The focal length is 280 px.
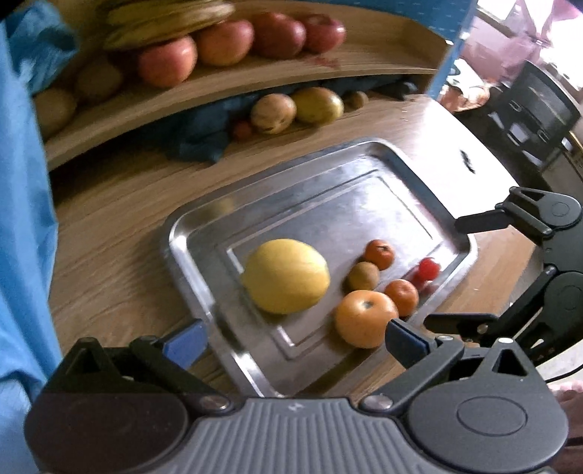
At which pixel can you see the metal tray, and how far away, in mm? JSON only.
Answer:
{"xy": [188, 233], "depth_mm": 238}

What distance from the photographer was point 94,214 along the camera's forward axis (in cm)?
23.3

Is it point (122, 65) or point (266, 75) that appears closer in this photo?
point (122, 65)

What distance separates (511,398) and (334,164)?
0.295 meters

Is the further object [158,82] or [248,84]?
[248,84]

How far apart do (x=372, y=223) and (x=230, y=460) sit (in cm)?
27.2

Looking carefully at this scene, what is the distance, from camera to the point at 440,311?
246mm

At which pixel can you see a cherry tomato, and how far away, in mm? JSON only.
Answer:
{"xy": [427, 268], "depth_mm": 252}

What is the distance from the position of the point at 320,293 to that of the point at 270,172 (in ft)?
0.450

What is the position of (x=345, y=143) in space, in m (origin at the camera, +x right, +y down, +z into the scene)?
(0.065, -0.113, 0.319)

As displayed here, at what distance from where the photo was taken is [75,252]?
209mm

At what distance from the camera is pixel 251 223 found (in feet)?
0.845

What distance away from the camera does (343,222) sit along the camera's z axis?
278 mm

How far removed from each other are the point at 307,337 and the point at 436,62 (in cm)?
54.5

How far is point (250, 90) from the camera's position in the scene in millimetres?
277

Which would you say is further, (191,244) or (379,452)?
(191,244)

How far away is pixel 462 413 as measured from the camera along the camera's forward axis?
4.3 centimetres

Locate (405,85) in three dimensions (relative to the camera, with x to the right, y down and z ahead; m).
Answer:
(0.205, -0.281, 0.426)

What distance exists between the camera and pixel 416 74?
17.32 inches
